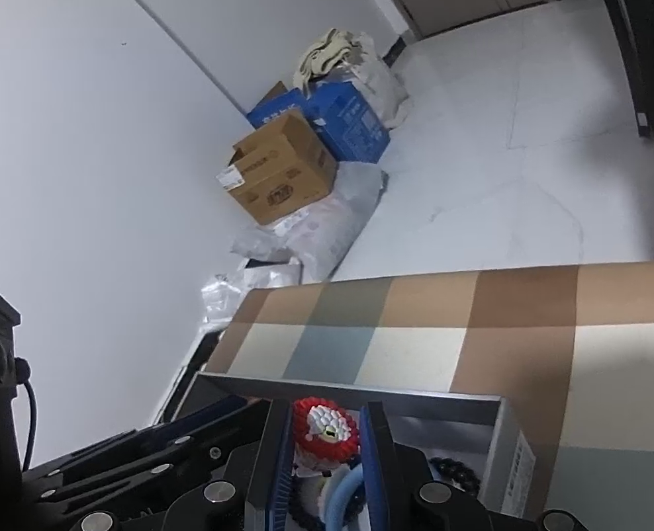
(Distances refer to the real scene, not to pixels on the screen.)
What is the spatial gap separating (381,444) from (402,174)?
119.7 cm

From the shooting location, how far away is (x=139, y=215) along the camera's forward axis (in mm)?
1019

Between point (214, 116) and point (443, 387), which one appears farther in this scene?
point (214, 116)

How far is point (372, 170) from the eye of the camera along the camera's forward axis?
3.895ft

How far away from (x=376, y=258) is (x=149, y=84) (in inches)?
32.92

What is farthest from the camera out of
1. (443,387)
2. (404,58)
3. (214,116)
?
(404,58)

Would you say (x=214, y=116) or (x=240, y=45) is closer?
(x=214, y=116)

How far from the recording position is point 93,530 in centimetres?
5.6

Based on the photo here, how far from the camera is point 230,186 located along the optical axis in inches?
44.52

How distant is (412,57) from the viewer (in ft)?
6.522

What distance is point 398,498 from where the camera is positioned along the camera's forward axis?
0.073 metres

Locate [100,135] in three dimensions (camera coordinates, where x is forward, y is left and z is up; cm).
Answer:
(94.0, 60.3, 36.5)

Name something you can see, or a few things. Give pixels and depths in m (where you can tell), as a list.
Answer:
- pale blue ring bangle (337,516)
- red-and-white beaded brooch (326,432): 0.114 m

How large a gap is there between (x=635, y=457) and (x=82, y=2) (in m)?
1.431

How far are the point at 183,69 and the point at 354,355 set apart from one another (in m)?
1.213

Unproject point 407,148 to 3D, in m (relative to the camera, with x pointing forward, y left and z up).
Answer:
(1.320, -0.268, 0.397)

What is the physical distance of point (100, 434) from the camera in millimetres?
871

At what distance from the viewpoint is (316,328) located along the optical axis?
295mm
